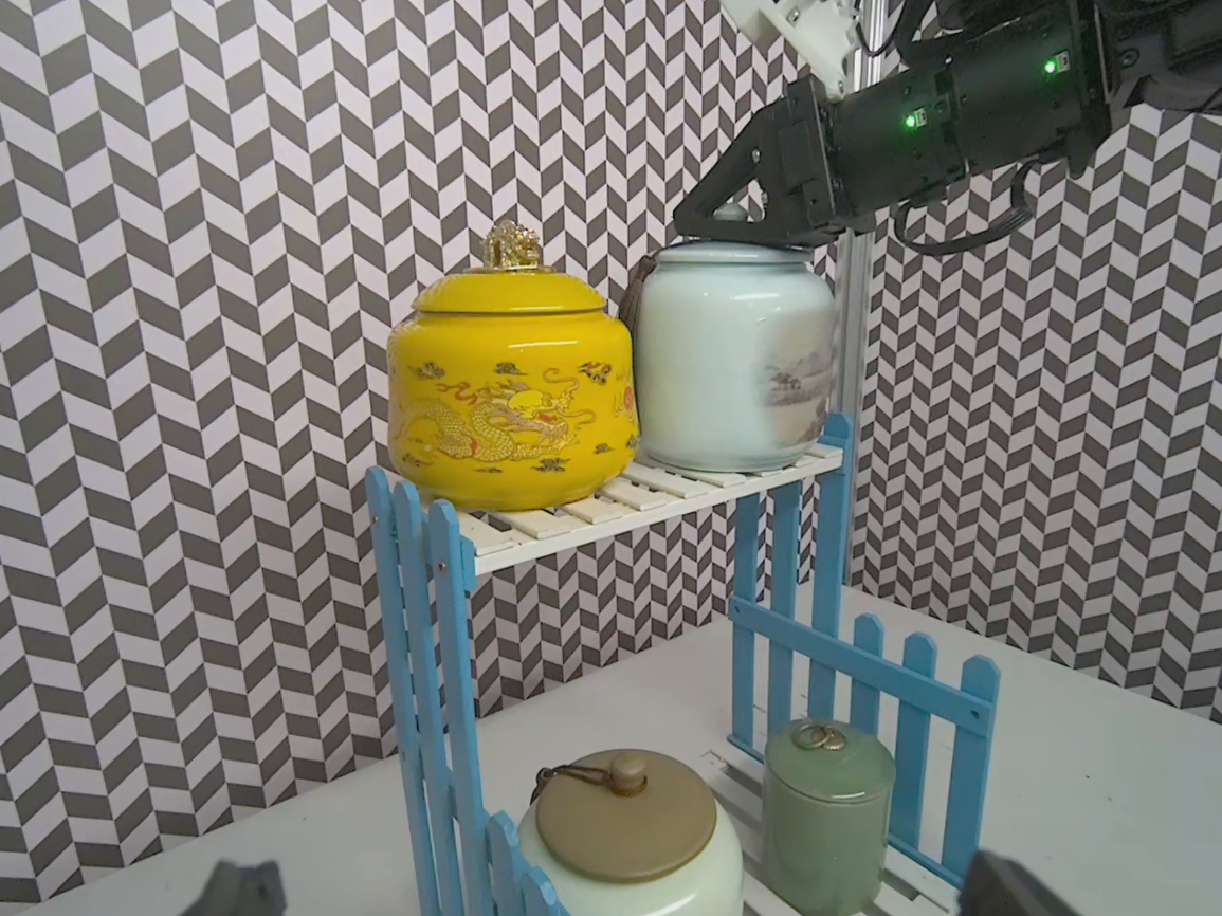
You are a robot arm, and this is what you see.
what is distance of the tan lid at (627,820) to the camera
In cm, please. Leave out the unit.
38.2
